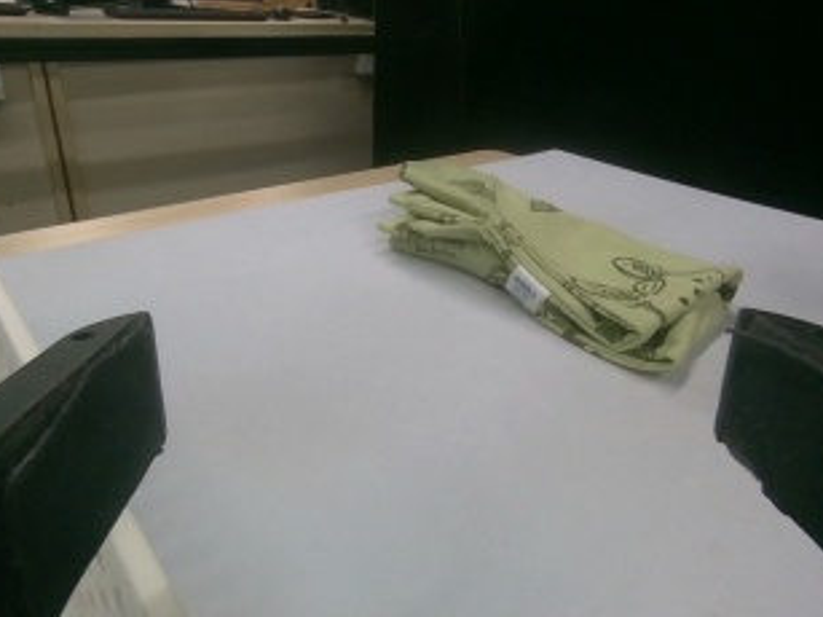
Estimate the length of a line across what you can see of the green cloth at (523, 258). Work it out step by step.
True size: about 20.8 cm
Edges: (408, 215), (719, 331)
Size in pixels = sqrt((719 - 408)^2 + (331 - 215)^2) = 332 px
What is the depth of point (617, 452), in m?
0.25
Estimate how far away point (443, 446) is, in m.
0.25
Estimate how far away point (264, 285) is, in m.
0.37
